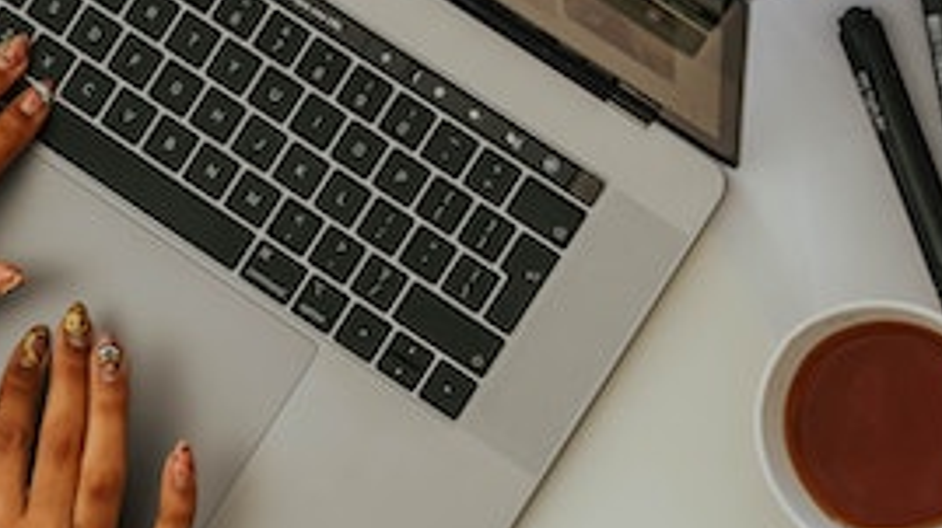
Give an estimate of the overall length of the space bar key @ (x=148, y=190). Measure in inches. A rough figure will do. Probably 3 in.
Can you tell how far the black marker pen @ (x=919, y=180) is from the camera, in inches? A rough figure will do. The depth is 41 in.
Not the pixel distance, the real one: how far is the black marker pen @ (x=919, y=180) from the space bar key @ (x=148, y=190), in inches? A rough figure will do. Estimated: 11 in.
